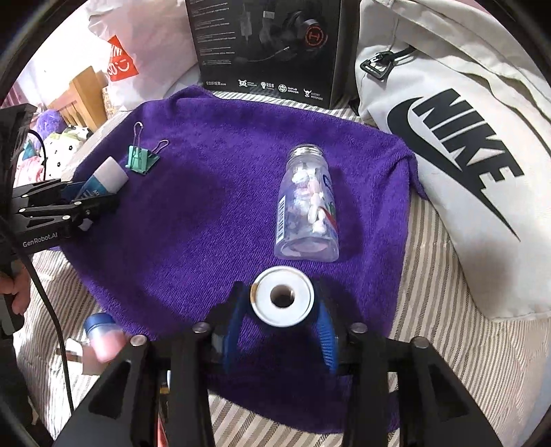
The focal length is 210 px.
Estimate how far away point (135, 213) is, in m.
0.16
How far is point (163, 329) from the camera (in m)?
0.12
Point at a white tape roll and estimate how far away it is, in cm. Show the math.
Position in the image: (282, 292)
Opposite edges: (250, 296), (313, 296)
Size in pixels = 313 - 250 = 63 px
Physical size ≈ 3.0 cm
Distance = focal length × physical size / size in pixels = 210 × 3.0 / 63 = 10.0 cm
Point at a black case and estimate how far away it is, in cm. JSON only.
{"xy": [236, 61], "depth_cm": 21.2}
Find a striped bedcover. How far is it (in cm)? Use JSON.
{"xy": [443, 303], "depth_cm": 12.0}
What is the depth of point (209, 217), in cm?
15.4
